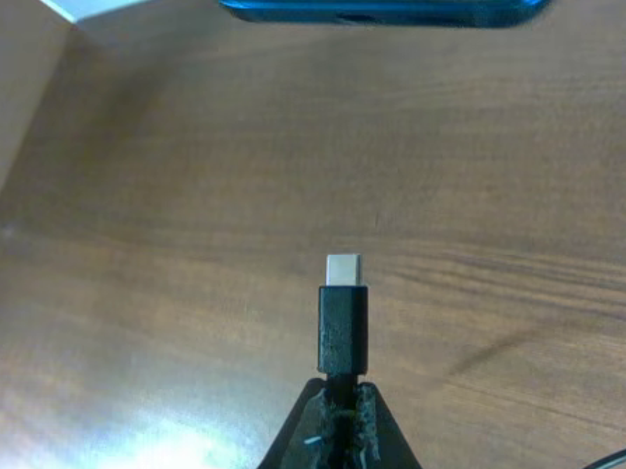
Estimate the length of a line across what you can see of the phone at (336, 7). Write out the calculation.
True span ≈ 6.9 cm
Opposite edges: (224, 7), (544, 7)
Span in the image = 544 - 224 = 320 px
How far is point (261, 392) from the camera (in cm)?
40.5
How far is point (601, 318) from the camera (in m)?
0.302
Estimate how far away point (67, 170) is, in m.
0.697
